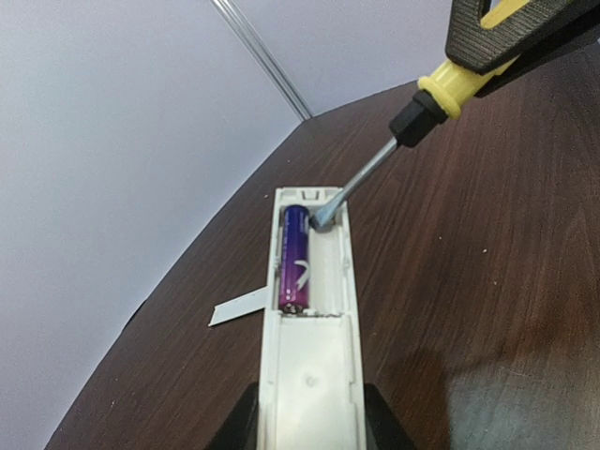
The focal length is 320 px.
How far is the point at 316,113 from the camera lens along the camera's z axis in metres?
0.84

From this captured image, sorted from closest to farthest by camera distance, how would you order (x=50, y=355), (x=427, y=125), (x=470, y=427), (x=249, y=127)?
(x=427, y=125) → (x=470, y=427) → (x=50, y=355) → (x=249, y=127)

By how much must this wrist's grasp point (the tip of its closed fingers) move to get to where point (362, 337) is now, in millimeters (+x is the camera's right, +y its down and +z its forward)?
(37, 20, 122)

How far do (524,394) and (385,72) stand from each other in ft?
2.24

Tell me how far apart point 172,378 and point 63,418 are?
0.37 m

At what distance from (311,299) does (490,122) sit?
1.072 ft

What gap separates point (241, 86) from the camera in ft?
2.35

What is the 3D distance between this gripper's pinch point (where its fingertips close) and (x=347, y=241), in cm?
5.8

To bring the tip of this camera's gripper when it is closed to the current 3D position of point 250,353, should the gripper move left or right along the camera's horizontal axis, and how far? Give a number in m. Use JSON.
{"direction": "left", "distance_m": 0.053}

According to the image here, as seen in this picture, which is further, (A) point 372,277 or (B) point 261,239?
(B) point 261,239

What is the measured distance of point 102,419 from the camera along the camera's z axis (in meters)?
0.33

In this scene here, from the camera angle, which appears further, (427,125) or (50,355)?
(50,355)

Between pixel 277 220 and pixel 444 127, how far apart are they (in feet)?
1.07

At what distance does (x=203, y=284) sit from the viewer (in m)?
0.43

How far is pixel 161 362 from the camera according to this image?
34.7 cm

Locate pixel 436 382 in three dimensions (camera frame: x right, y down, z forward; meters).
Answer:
(0.074, 0.085, 0.158)

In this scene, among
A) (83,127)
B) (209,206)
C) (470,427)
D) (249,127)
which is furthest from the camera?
(249,127)

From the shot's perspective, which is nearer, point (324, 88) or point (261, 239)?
point (261, 239)

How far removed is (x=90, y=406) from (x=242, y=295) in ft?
1.14

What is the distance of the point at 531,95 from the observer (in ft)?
0.96

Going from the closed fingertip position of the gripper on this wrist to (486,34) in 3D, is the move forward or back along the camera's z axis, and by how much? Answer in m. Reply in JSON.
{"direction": "back", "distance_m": 0.017}

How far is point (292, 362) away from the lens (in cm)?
8.5

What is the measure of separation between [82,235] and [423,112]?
604 millimetres

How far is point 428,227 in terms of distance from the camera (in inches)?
10.01

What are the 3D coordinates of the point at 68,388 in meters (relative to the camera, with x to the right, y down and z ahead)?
(-0.461, 0.296, 0.437)

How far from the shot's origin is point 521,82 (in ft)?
1.06

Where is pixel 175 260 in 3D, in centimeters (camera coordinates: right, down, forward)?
(-27.0, 5.1, 60.4)
